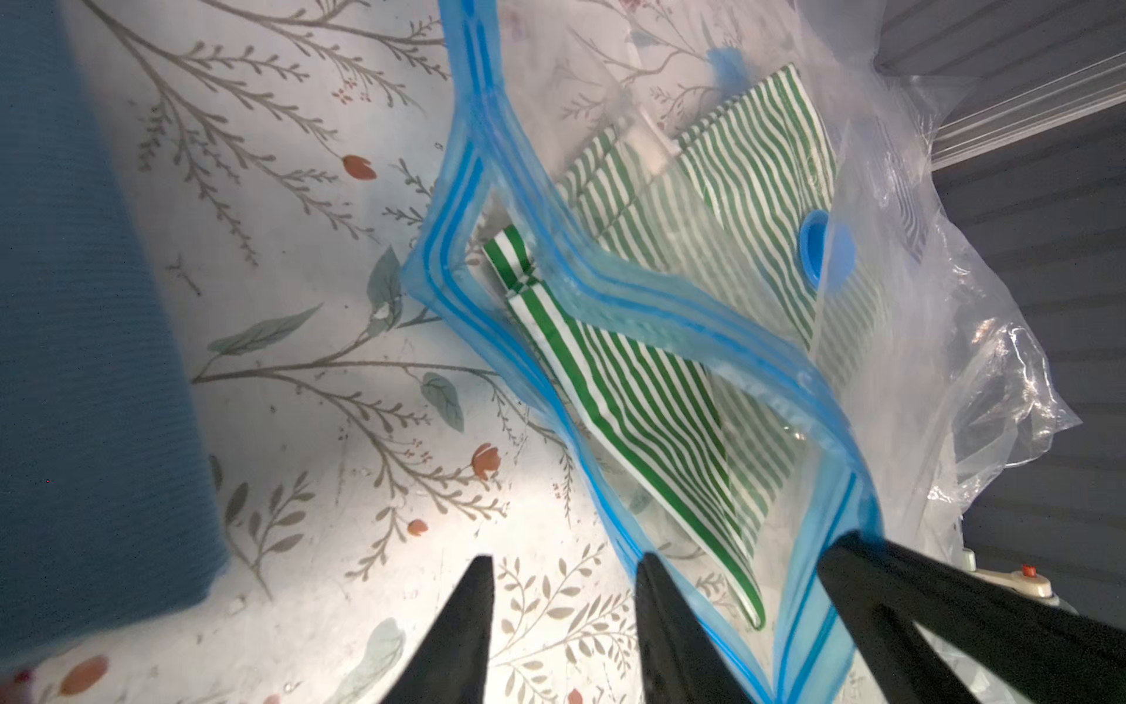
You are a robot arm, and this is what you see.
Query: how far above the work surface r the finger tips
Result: 0.058 m
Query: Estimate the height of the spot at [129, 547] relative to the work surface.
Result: 0.039 m
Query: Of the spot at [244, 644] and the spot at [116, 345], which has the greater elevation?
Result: the spot at [116, 345]
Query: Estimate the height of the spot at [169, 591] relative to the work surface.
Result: 0.040 m
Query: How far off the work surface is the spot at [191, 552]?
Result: 0.039 m
